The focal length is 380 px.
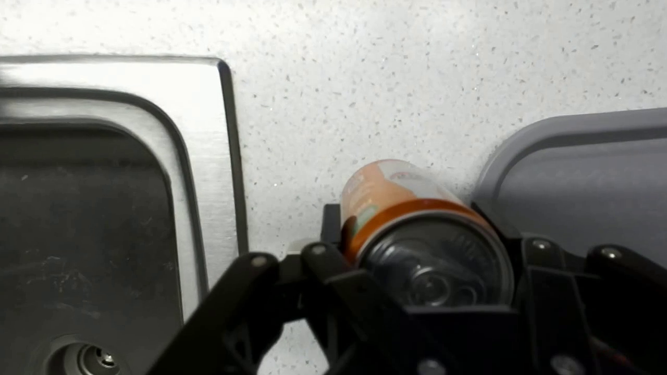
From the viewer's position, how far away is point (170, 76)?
0.24m

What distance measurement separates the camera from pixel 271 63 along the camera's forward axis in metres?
0.24

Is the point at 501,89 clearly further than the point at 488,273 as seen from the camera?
Yes

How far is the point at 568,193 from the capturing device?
254mm

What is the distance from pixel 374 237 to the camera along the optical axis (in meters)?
0.13

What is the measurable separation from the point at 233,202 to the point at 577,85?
236mm

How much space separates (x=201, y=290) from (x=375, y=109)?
172 mm

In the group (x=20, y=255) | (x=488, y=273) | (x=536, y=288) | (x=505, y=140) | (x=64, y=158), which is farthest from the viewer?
(x=20, y=255)

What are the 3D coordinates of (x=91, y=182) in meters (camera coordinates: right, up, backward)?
(-0.245, 0.001, -0.381)

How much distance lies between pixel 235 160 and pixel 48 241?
0.936 feet

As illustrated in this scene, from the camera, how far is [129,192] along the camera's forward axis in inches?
15.09

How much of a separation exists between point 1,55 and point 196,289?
19.4 cm

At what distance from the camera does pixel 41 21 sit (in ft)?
0.78

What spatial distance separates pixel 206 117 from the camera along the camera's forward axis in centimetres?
24.4

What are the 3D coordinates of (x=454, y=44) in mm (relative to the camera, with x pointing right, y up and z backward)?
(74, 88, -240)

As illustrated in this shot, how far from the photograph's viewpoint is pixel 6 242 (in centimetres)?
39.6

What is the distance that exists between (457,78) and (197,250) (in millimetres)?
207

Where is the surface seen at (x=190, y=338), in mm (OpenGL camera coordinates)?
(-33, -35, -85)

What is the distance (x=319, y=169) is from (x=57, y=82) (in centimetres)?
17.5

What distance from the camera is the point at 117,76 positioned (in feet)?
0.79

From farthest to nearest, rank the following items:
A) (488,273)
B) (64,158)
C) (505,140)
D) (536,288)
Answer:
(64,158)
(505,140)
(488,273)
(536,288)

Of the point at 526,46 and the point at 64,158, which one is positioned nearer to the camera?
the point at 526,46

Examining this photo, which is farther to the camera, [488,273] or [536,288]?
[488,273]
